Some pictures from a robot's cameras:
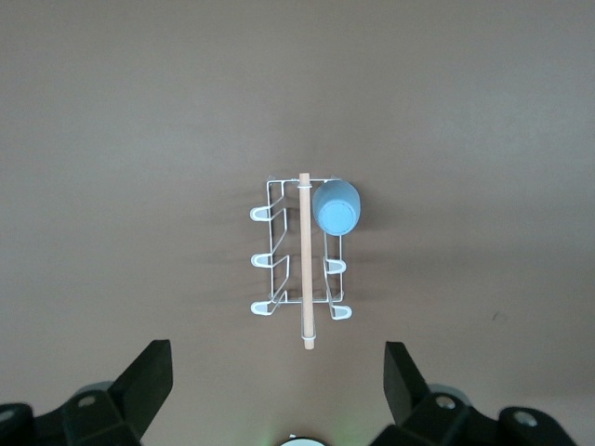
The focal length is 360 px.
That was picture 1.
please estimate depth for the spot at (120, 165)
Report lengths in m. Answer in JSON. {"value_m": 0.655}
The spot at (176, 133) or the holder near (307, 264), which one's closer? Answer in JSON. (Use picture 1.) {"value": "holder near (307, 264)"}
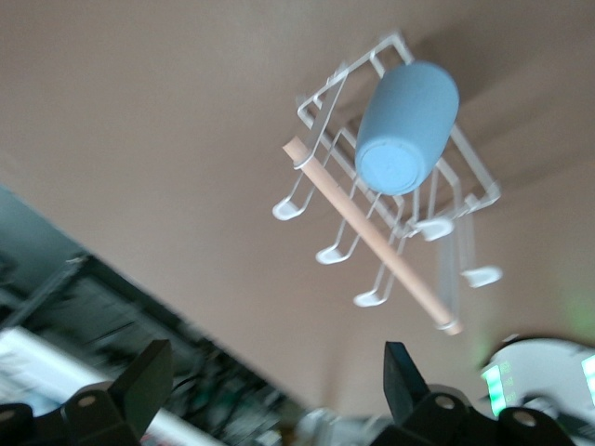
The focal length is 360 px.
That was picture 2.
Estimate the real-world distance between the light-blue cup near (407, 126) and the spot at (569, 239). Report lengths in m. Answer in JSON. {"value_m": 0.341}
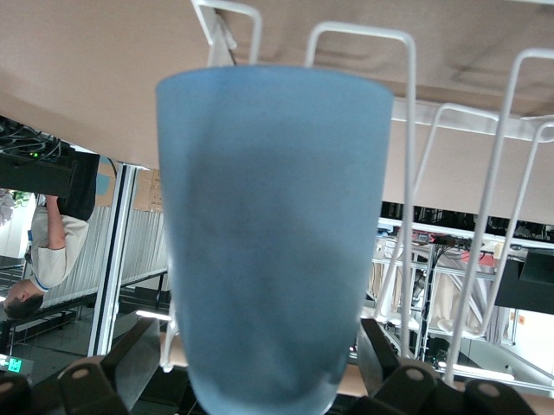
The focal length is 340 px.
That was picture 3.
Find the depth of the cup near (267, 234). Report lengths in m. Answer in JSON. {"value_m": 0.095}
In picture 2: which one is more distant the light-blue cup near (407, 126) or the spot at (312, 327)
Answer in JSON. {"value": "spot at (312, 327)"}
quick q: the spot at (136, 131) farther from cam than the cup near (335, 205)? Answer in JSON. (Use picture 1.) {"value": true}
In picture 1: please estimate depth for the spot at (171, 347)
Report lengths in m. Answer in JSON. {"value_m": 0.709}
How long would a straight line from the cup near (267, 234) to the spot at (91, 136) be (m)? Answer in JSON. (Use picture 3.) {"value_m": 0.573}
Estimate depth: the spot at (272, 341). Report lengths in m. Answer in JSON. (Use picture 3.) {"value_m": 0.106}
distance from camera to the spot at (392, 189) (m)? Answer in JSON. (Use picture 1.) {"value_m": 0.654}
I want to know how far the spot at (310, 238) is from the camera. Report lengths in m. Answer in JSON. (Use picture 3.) {"value_m": 0.097}
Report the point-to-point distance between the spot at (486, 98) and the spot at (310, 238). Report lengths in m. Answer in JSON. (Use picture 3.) {"value_m": 0.191}
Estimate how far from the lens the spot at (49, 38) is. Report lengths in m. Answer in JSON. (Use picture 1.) {"value_m": 0.622}
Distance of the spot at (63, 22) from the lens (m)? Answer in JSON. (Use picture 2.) {"value_m": 0.437}
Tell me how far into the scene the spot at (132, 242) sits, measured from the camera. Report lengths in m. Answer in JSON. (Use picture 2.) {"value_m": 0.719}
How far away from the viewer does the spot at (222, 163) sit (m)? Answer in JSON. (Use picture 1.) {"value_m": 0.652}
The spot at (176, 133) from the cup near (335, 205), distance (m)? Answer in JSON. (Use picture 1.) {"value_m": 0.338}
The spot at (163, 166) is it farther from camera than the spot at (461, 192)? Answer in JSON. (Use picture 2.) {"value": true}
